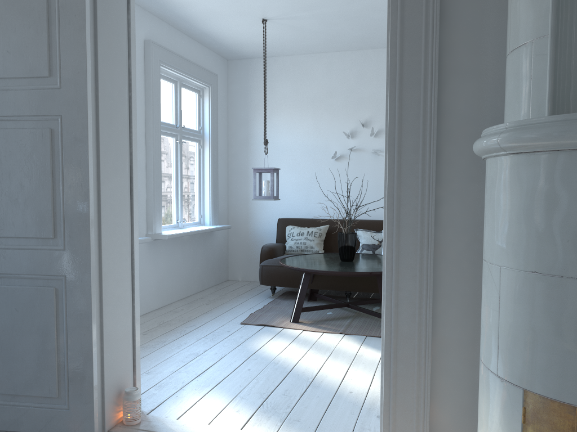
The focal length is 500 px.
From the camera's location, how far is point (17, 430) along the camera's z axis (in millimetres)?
2343

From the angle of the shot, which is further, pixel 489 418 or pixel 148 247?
pixel 148 247

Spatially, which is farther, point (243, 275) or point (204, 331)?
point (243, 275)

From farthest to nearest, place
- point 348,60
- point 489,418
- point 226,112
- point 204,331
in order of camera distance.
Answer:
point 226,112 > point 348,60 > point 204,331 > point 489,418

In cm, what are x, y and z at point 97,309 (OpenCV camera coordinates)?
(-88, 39, 231)

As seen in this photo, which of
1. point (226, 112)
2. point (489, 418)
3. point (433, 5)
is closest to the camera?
point (489, 418)

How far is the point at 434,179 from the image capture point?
5.94 feet

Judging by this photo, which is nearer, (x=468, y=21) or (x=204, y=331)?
(x=468, y=21)

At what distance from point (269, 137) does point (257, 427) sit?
14.1 feet

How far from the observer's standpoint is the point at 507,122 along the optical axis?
4.91 ft

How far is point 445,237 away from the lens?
1.87 m

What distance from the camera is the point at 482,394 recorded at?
5.04 feet

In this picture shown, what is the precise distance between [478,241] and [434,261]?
174 millimetres

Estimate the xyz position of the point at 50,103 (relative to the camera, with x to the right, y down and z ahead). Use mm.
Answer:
(-1052, -538, 2212)

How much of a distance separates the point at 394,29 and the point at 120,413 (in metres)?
2.15

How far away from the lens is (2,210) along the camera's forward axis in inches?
89.7

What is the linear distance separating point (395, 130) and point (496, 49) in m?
0.44

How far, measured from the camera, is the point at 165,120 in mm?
5095

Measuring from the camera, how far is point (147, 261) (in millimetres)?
4715

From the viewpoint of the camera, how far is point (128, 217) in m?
2.50

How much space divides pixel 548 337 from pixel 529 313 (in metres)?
0.07

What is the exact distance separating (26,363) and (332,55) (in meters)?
4.80

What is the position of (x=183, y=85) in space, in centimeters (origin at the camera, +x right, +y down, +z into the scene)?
(-113, -151, 538)
